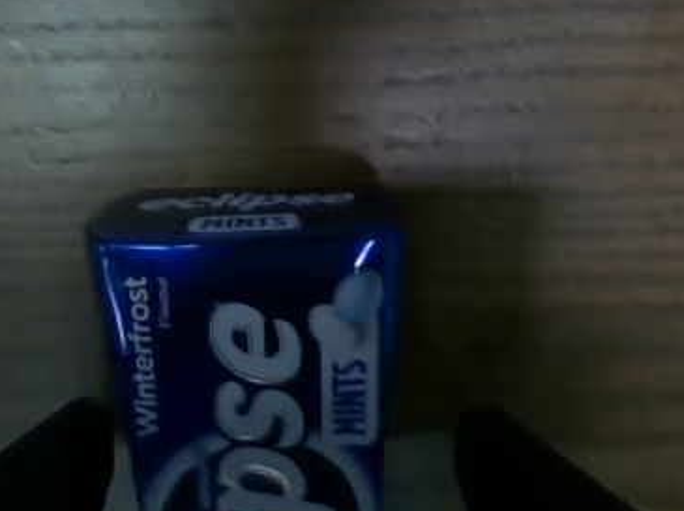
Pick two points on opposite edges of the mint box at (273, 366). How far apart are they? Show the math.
Actual span ≈ 3.3 cm
Edge pixels: (115, 366), (390, 366)
Apparent span = 390 - 115 = 275 px
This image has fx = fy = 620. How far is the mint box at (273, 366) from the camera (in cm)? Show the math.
Depth = focal length * actual span / apparent span = 620 * 3.3 / 275 = 7.4 cm
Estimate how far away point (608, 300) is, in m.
0.09
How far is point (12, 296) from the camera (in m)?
0.10
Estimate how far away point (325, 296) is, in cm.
7.1
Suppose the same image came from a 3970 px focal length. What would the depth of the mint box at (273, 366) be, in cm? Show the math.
Depth = focal length * actual span / apparent span = 3970 * 3.3 / 275 = 47.6 cm
